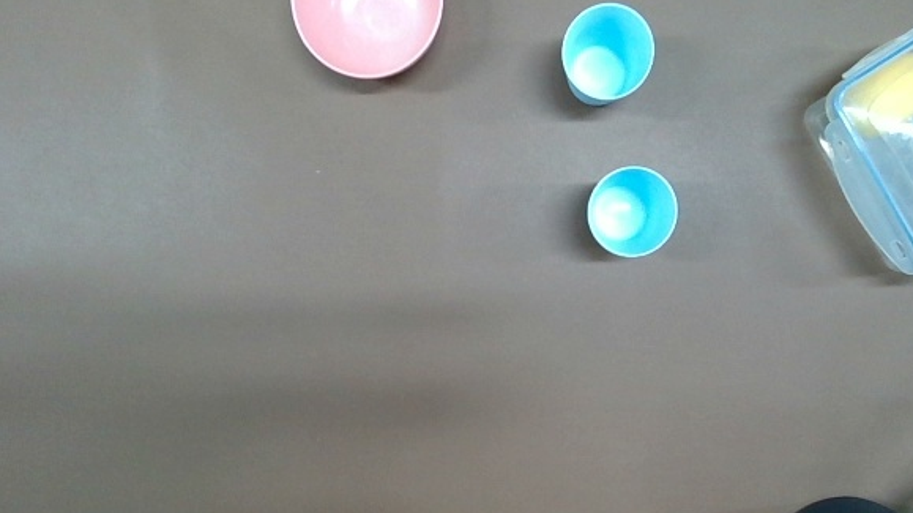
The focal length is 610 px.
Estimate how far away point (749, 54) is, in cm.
57.9
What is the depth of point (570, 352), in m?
0.626
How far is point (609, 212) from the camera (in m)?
0.595
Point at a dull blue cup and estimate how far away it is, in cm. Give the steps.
Position in the image: (607, 48)
Opposite edges: (593, 7), (623, 97)
Apparent size = √((623 - 593)² + (97 - 7)²) = 95 px
Physical size ≈ 8.4 cm
Depth = focal length × physical size / apparent size = 610 × 8.4 / 95 = 53.9 cm
